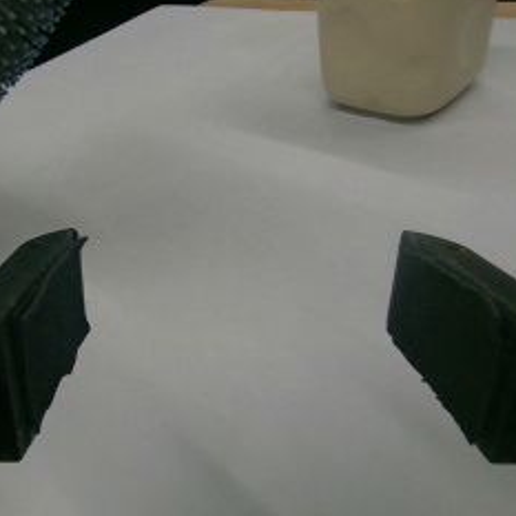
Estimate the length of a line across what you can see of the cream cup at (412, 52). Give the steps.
Real size ≈ 9.6 cm
Endpoints: (320, 52), (486, 52)
Apparent size = 486 - 320 = 166 px
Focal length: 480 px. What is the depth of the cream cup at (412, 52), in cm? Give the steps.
Depth = focal length * real size / apparent size = 480 * 9.6 / 166 = 27.8 cm
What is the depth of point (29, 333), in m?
0.072
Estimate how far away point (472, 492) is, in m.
0.134
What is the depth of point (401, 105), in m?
0.278
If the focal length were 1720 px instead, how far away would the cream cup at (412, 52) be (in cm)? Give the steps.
Depth = focal length * real size / apparent size = 1720 * 9.6 / 166 = 99.5 cm
